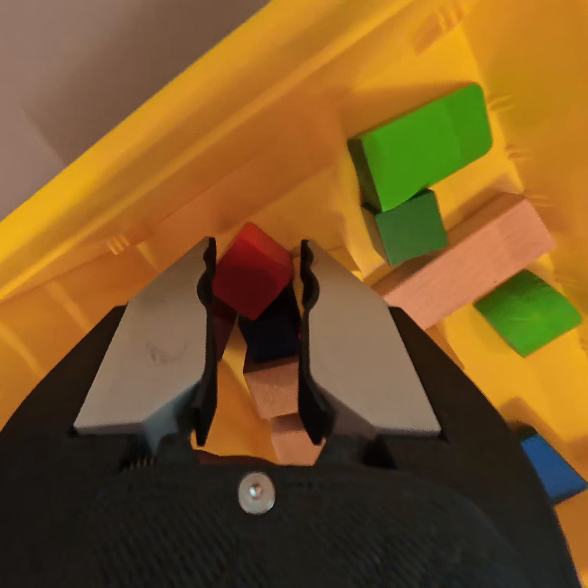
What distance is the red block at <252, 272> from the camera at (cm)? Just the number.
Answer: 13.7
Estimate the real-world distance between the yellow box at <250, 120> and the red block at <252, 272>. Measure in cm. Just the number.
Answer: 6.9
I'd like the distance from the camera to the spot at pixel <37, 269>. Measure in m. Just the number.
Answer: 0.088
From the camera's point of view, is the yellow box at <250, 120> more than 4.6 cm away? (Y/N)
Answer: Y
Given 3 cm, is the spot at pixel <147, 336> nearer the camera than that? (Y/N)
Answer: N
